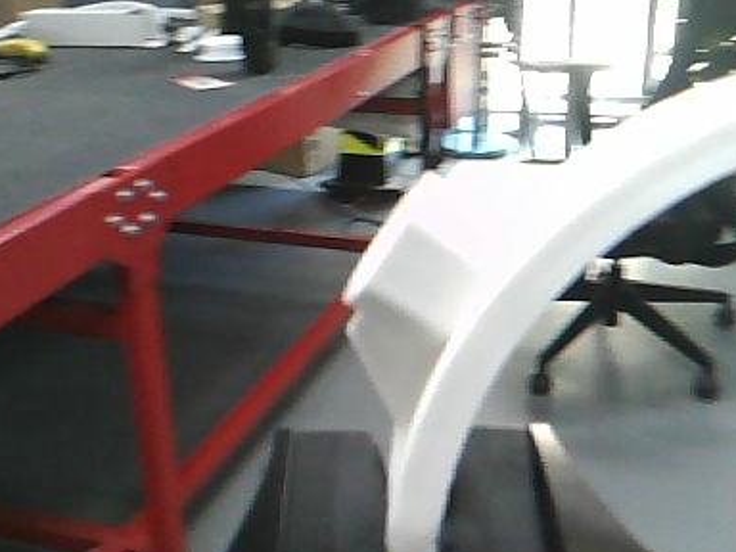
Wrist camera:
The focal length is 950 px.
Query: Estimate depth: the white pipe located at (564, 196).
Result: 90 mm
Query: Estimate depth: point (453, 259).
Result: 99 mm
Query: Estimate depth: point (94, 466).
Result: 2012 mm
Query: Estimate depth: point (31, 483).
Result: 1975 mm
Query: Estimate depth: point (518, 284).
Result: 88 mm
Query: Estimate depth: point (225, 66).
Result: 1953 mm
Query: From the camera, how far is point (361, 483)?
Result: 96 mm
